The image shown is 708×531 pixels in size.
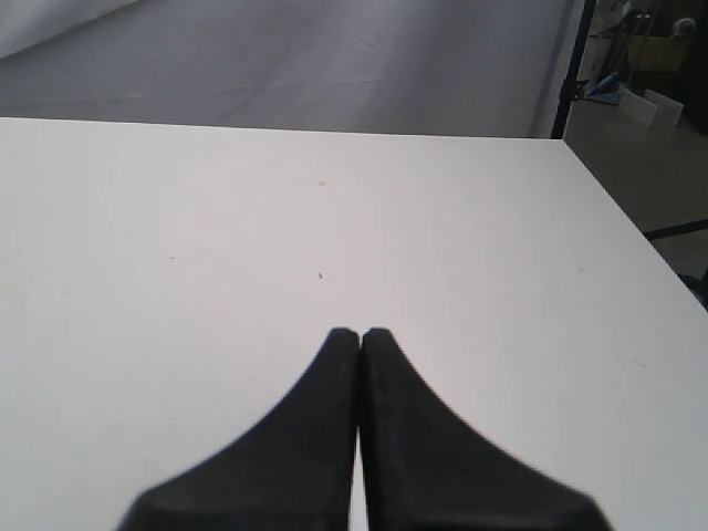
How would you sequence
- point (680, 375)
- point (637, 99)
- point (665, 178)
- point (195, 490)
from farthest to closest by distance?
1. point (637, 99)
2. point (665, 178)
3. point (680, 375)
4. point (195, 490)

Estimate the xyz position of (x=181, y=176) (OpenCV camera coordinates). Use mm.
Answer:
(-165, -65, 529)

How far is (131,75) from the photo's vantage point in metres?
1.01

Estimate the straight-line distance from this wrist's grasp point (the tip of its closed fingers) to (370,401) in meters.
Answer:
0.03

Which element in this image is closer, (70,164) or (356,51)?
(70,164)

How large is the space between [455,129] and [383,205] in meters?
0.61

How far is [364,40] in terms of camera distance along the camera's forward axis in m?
0.97

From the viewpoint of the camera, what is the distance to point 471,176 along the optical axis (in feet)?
1.87

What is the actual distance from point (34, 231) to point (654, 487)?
1.504 ft

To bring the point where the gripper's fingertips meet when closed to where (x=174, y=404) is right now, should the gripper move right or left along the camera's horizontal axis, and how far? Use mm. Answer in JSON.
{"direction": "left", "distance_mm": 102}

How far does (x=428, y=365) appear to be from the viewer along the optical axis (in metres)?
0.35

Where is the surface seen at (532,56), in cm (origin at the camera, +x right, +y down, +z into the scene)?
(33.1, -34.4, 101.1)

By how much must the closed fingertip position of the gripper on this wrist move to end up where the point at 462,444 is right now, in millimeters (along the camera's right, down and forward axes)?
(13, -7, -48)

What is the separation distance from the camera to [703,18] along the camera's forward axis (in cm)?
257.3

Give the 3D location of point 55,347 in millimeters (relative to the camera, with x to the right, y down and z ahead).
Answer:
(-183, 64, 339)

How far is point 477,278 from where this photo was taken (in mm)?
428

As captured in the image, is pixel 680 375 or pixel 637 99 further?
pixel 637 99

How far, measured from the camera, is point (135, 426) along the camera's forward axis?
0.977 ft

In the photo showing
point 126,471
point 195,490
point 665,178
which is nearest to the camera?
point 195,490

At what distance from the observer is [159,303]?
1.243ft

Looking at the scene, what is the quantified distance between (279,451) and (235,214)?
1.403 ft

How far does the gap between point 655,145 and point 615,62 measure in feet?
2.06

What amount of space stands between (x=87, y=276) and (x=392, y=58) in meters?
0.73

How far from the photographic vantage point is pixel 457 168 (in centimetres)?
58.2

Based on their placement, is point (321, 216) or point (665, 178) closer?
point (321, 216)

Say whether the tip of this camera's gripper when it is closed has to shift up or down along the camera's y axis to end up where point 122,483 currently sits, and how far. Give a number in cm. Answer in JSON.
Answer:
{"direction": "down", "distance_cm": 8.5}

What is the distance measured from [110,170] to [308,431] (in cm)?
51.3
